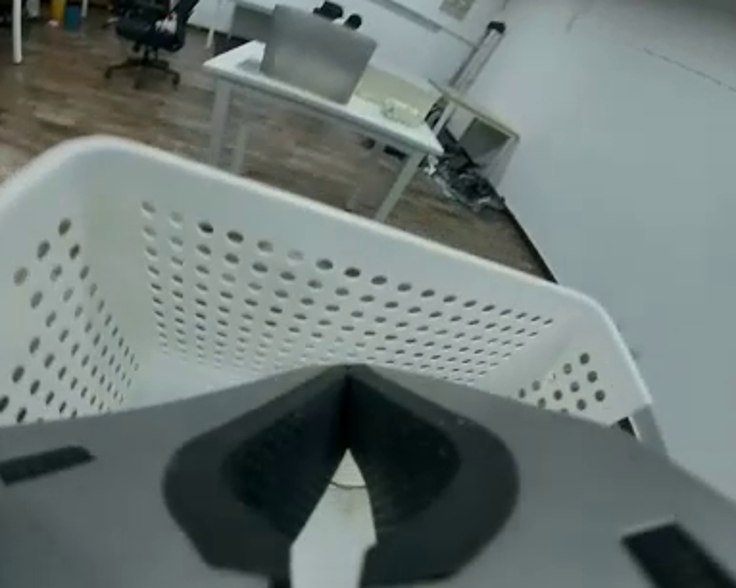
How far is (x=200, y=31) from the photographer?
2.767 metres

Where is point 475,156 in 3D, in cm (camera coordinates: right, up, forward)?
(142.7, 171.2, 333.6)

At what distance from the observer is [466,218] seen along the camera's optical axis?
8.170ft

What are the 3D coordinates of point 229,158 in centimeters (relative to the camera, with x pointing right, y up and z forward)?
(-90.0, 84.4, 159.5)

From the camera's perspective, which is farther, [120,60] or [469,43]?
[469,43]

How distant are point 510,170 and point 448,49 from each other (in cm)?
254.3

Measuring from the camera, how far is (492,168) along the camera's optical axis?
3.102 m

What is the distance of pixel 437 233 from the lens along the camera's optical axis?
83.06 inches

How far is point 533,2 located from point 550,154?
249.4 centimetres

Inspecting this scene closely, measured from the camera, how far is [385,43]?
11.126 feet

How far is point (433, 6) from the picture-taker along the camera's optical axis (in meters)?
2.951

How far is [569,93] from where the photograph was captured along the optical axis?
85.21 inches

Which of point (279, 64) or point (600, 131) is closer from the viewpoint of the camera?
point (279, 64)

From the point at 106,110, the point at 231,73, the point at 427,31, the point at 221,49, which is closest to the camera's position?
the point at 231,73

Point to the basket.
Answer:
[298, 281]

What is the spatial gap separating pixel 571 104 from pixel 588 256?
1.551m

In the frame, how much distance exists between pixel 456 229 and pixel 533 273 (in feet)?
2.780

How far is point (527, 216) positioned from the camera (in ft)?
8.939
